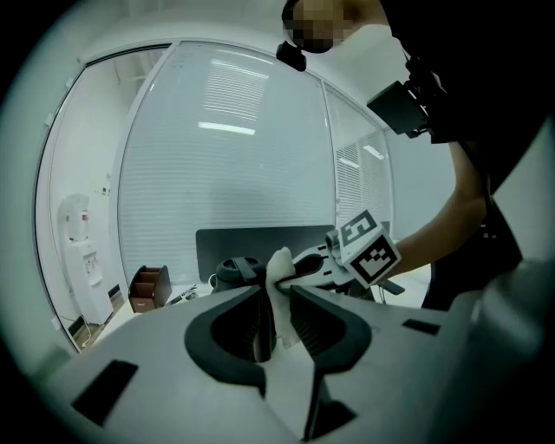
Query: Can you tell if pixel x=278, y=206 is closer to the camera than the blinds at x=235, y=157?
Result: No.
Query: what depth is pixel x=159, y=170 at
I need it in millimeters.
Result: Depth: 435 mm.
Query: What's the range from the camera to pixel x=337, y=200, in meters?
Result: I'd say 0.855 m.
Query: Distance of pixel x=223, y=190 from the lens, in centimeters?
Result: About 56.0 cm.
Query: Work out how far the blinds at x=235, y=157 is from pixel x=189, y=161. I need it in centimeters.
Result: ~21.2 cm
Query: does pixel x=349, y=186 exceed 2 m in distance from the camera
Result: No.
